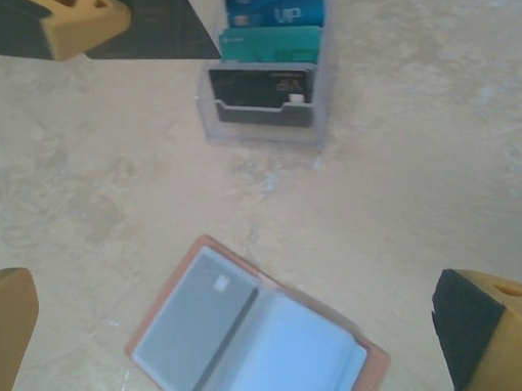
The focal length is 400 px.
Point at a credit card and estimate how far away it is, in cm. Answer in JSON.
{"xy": [293, 1], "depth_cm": 33.5}
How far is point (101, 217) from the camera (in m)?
0.374
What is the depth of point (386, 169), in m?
0.310
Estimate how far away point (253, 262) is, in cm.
30.8
